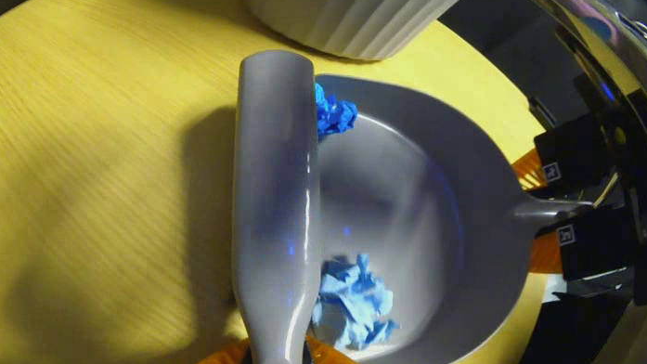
1. Is the separation between pixel (138, 258) and the camera under 10 inches? (Y/N)
Y.
2. What's the depth of pixel (142, 51) in this frame in inches?
7.0 inches from the camera.
3. farther from camera: pixel (456, 191) or pixel (259, 278)?
I think pixel (456, 191).
4. what depth is pixel (38, 137) at
In inches, please.
It's 5.0 inches away.
5. How do pixel (300, 212) and pixel (510, 123) compare, which is closer to the camera?
Pixel (300, 212) is closer to the camera.
